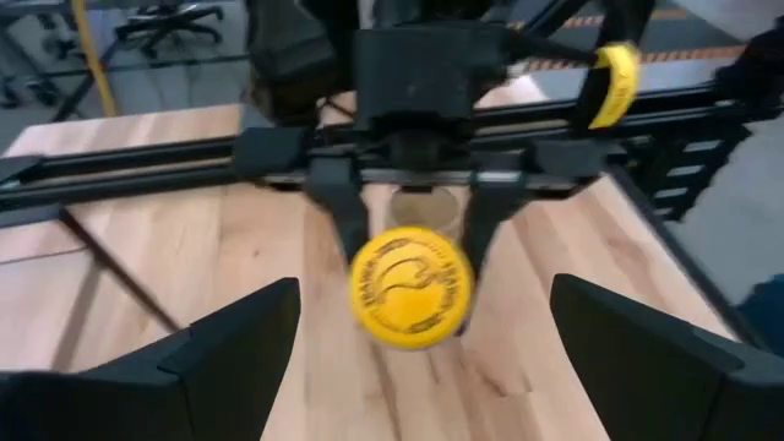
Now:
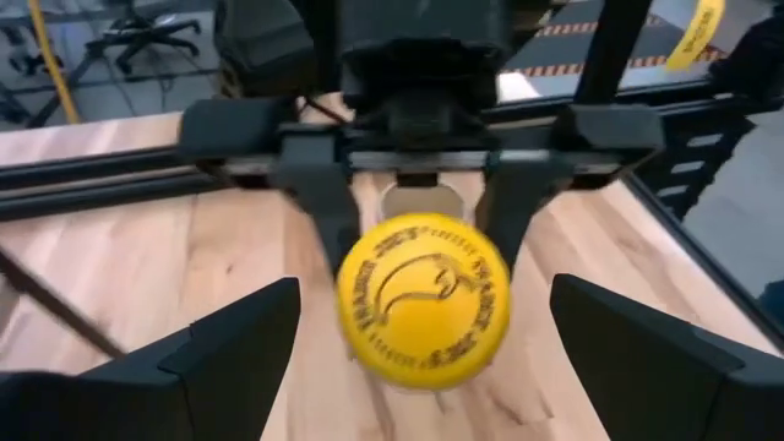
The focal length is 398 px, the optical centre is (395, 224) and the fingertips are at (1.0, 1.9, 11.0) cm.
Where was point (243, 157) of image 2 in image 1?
[280, 173]
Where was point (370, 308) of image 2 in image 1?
[372, 292]
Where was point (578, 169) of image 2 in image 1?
[543, 186]
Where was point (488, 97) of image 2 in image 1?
[468, 134]
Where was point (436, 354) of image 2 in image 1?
[414, 325]
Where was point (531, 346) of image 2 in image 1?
[516, 331]
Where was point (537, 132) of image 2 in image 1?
[511, 157]
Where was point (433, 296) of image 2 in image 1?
[413, 286]
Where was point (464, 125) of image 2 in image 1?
[452, 152]
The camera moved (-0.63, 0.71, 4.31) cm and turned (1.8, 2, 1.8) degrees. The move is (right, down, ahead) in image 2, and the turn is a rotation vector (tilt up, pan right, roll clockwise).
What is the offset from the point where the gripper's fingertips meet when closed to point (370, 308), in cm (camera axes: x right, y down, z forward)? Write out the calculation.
In image 1: (372, 292)
Lens distortion: small
With the camera's turn undone = (372, 292) rotated by (-1.8, -2, -1.8) degrees = (360, 306)
Shift in x = 360 - 370 = -10 px
Pixels from centre = 360 - 395 = -35 px
Depth = (focal length * move right - pixels from centre * move ahead) / shift = (398 * (-0.63) - (-35) * 4.31) / (-10) = (-250.74 - (-150.85)) / (-10) = -99.89 / (-10) = 10.0 cm
Right of the camera = (x - centre x) * depth / focal length = (370 - 395) * 10.0 / 398 = -0.6 cm
Down from the camera = (y - centre y) * depth / focal length = (308 - 224) * 10.0 / 398 = 2.1 cm
From the fingertips = (right, down, depth) - fingertips = (-0.6, 2.1, 10.0) - (1.0, 1.9, 11.0) = (-1.6, 0.2, -1.0) cm
Between the fingers? yes
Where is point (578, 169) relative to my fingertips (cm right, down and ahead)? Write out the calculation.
In image 1: (543, 186)
Lens distortion: small
With the camera's turn undone = (543, 186) rotated by (-1.8, -2, -1.8) degrees = (526, 195)
Shift in x = 526 - 578 = -52 px
Pixels from centre = 526 - 395 = 131 px
Depth = (focal length * move right - pixels from centre * move ahead) / shift = (398 * (-0.63) - 131 * 4.31) / (-52) = (-250.74 - 564.61) / (-52) = -815.35 / (-52) = 15.7 cm
Right of the camera = (x - centre x) * depth / focal length = (578 - 395) * 15.7 / 398 = 7.2 cm
Down from the camera = (y - centre y) * depth / focal length = (169 - 224) * 15.7 / 398 = -2.2 cm
From the fingertips = (right, down, depth) - fingertips = (7.2, -2.2, 15.7) - (1.0, 1.9, 11.0) = (6.2, -4.1, 4.7) cm
Between the fingers? no
